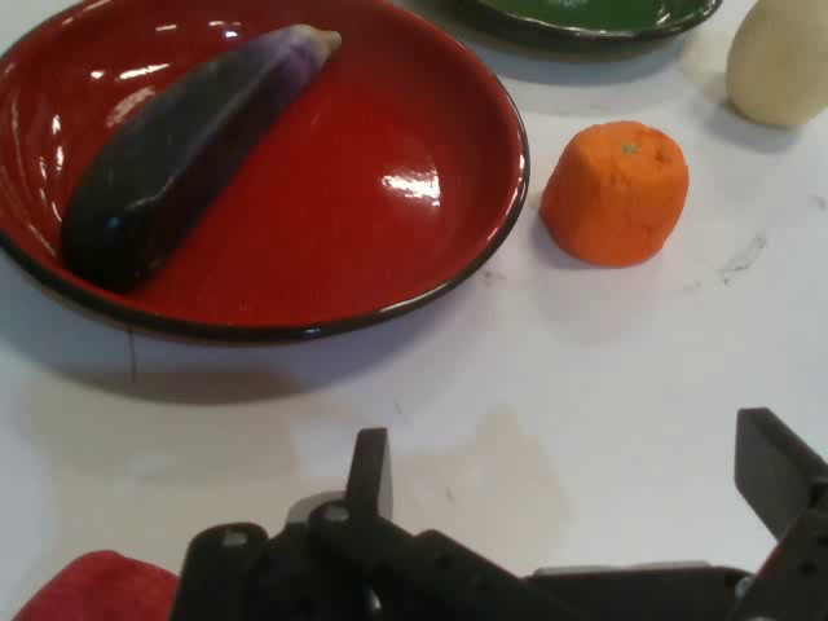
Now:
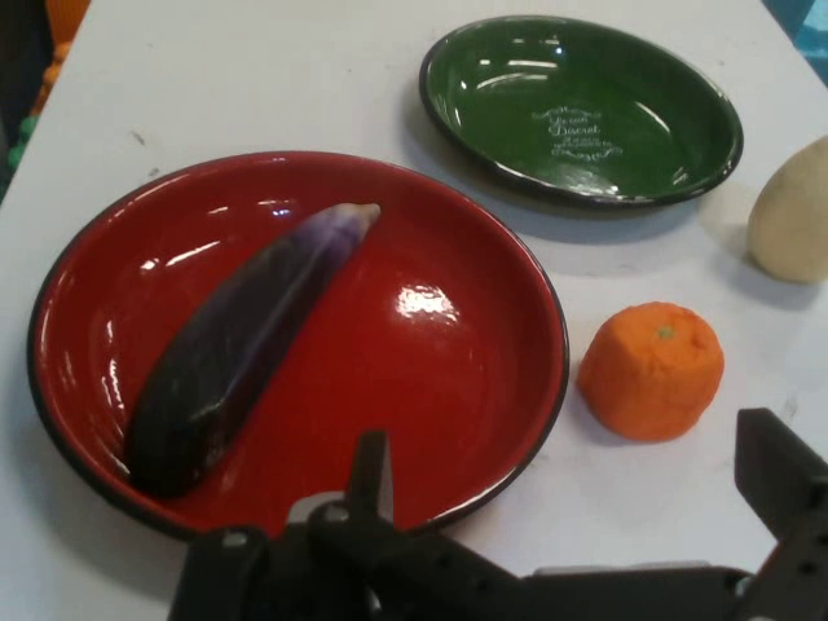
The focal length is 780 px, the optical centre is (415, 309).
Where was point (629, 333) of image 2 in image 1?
[591, 146]
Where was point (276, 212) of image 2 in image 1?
[229, 34]
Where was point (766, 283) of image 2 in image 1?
[743, 128]
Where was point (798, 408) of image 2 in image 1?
[767, 241]
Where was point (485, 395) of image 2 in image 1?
[443, 216]
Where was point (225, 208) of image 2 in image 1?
[174, 26]
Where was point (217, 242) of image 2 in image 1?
[170, 63]
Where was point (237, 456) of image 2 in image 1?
[181, 260]
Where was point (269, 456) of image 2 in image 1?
[215, 262]
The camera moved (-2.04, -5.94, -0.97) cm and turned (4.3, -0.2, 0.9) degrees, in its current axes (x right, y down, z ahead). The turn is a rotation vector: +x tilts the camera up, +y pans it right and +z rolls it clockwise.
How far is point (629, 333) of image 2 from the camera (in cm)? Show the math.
Same point in image 1: (591, 146)
Lens distortion: small
With the camera's turn undone = (591, 146) rotated by (-4.3, 0.2, -0.9) degrees = (589, 203)
Parallax in y = 203 - 333 = -130 px
Pixels from centre = 203 - 309 = -106 px
Depth = (focal length · move down - pixels from centre · move ahead) / parallax = (780 · (-5.94) - (-106) · (-0.97)) / (-130) = (-4633.2 - 102.82) / (-130) = -4736.02 / (-130) = 36.4 cm
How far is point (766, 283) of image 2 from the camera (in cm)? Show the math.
Same point in image 1: (743, 128)
Lens distortion: small
With the camera's turn undone = (743, 128) rotated by (-4.3, 0.2, -0.9) degrees = (739, 183)
Parallax in y = 183 - 283 = -100 px
Pixels from centre = 183 - 309 = -126 px
Depth = (focal length · move down - pixels from centre · move ahead) / parallax = (780 · (-5.94) - (-126) · (-0.97)) / (-100) = (-4633.2 - 122.22) / (-100) = -4755.42 / (-100) = 47.6 cm
